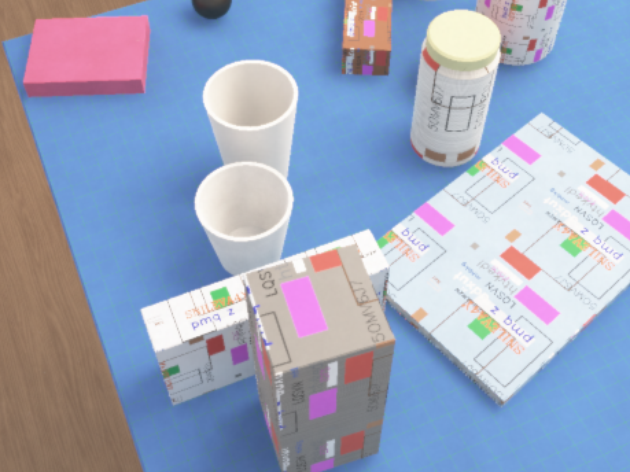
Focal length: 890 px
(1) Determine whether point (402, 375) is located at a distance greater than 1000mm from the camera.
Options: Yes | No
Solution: No
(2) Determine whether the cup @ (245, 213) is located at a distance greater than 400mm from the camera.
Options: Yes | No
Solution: Yes
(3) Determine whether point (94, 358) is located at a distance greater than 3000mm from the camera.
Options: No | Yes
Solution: No
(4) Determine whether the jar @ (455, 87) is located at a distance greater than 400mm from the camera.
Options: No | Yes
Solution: Yes
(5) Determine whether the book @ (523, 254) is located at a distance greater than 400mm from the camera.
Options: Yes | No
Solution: Yes
